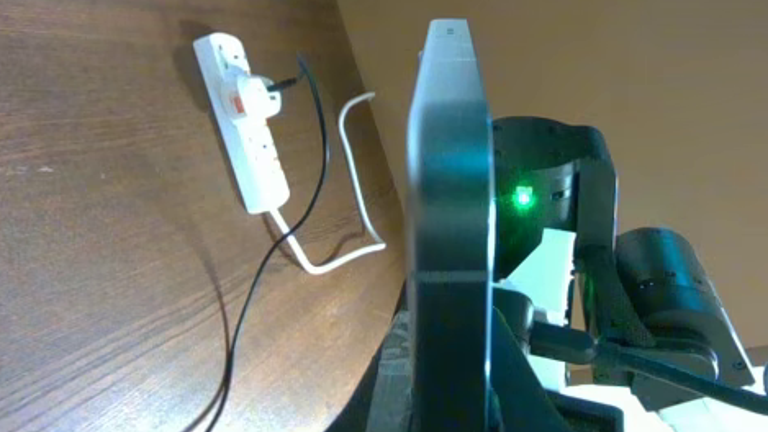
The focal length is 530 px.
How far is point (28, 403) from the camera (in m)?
0.341
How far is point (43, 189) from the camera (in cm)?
38.7
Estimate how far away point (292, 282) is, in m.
0.638
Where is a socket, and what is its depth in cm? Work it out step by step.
Pixel: (218, 48)
Edges: (213, 33), (270, 207)
Size in the image = √((270 - 213)² + (207 - 33)²) = 183 px
Actual size ≈ 20.3 cm
Depth = focal length · actual size / size in the image = 530 · 20.3 / 183 = 58.8 cm
